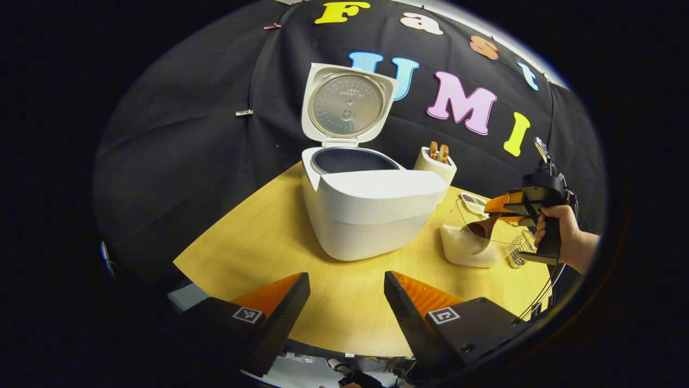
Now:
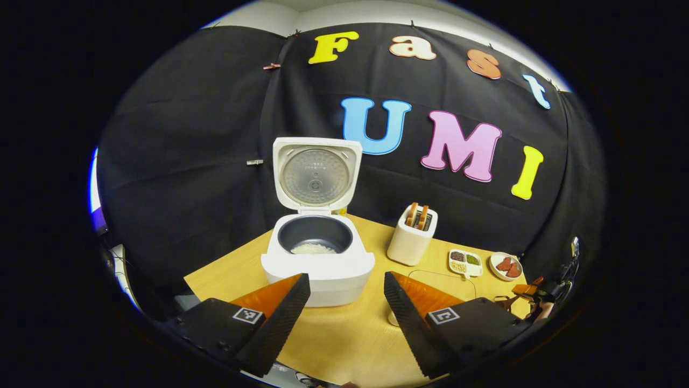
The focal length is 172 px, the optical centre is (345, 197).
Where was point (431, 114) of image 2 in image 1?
[437, 73]
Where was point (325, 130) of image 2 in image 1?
hidden
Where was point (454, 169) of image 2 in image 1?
[456, 120]
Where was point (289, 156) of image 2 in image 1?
[325, 80]
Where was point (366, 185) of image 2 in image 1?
hidden
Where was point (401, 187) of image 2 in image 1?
[405, 133]
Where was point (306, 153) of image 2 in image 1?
[343, 79]
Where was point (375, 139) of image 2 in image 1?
hidden
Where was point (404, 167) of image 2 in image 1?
[410, 115]
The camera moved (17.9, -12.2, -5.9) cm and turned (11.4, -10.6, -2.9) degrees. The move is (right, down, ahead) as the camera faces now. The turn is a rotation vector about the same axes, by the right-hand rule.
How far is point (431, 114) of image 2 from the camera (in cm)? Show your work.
Same point in image 1: (437, 73)
Lens distortion: too large to triangulate
Estimated depth ≈ 58.7 cm
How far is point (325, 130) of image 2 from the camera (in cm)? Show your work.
Same point in image 1: hidden, so can't triangulate
Estimated depth ≈ 80.3 cm
